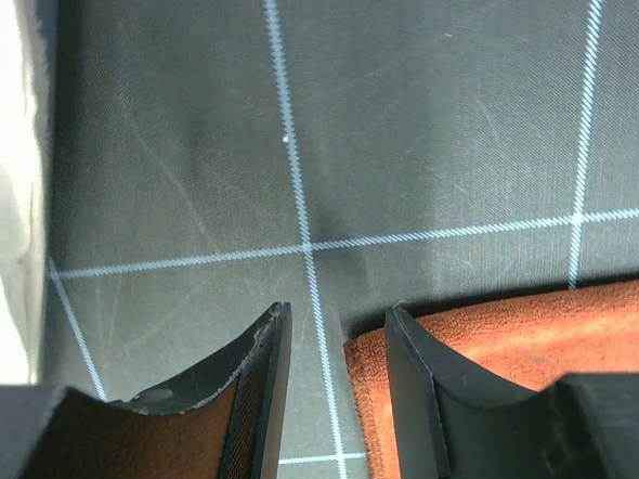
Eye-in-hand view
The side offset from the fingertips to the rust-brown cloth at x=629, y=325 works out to 5 in right.
